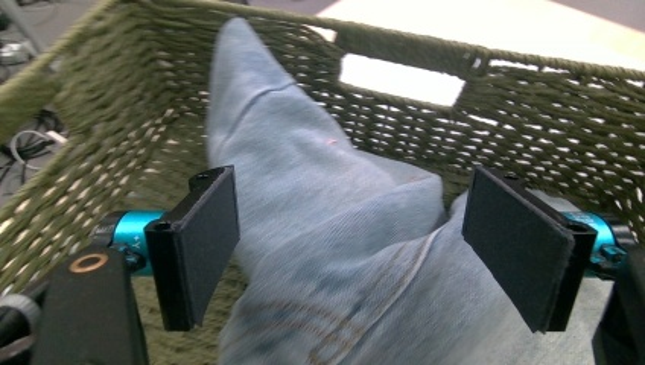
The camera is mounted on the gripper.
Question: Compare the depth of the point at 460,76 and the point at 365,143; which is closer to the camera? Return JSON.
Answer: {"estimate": "point at 460,76"}

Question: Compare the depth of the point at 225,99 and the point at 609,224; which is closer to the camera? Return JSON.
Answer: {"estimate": "point at 609,224"}

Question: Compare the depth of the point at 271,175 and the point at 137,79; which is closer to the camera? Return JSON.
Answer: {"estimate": "point at 271,175"}

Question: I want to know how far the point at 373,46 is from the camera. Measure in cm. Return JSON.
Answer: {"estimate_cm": 19.8}

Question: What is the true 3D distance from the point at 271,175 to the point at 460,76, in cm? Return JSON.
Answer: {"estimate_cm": 13.4}

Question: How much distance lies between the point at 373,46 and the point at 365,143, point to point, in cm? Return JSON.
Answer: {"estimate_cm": 8.7}

